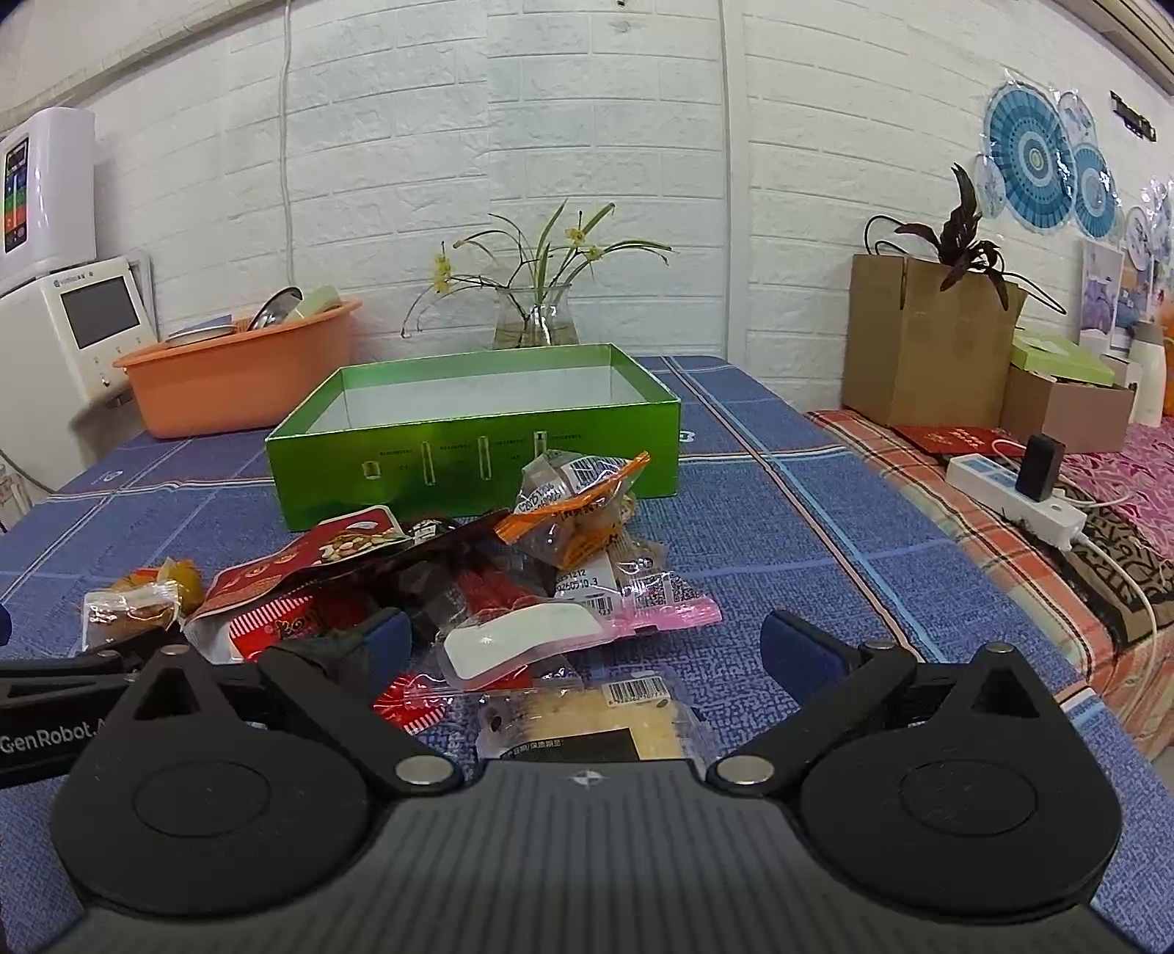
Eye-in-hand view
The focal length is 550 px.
1. Which half of the frame is the better place to drop a tool that must not touch the power strip seen at (976, 475), left or right?
A. right B. left
B
2. If this photo were printed on thin paper and held up to a light, would the orange-trimmed packet seen at (569, 514) look to the left or right of the power strip seen at (976, 475) when seen from the back?
A. right B. left
A
